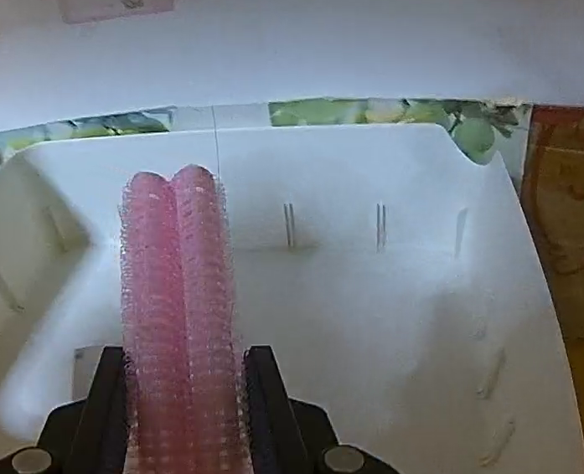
How far is the white bin at 475,392 from where the picture was taken?
[A] 0.246 meters
[B] 0.370 meters
A
Depth to the surface at 273,432, please.
[A] 0.087 meters
[B] 0.184 meters
[C] 0.041 meters
A
Could you check which is nearer to the camera, the surface at 581,287 or the surface at 55,200?
[A] the surface at 581,287
[B] the surface at 55,200
A
depth of the surface at 2,265
[A] 0.200 meters
[B] 0.307 meters
[C] 0.471 meters
B
the surface at 345,311 vs the surface at 170,368, which is further away
[A] the surface at 170,368
[B] the surface at 345,311
B
Could you estimate how far the surface at 249,297 is from the camera?
[A] 0.316 meters
[B] 0.538 meters
[C] 0.186 meters
[D] 0.109 meters
A
Calculate the distance from the white bin at 475,392 to the surface at 345,311.
[A] 0.092 meters
[B] 0.173 meters
[C] 0.049 meters
A
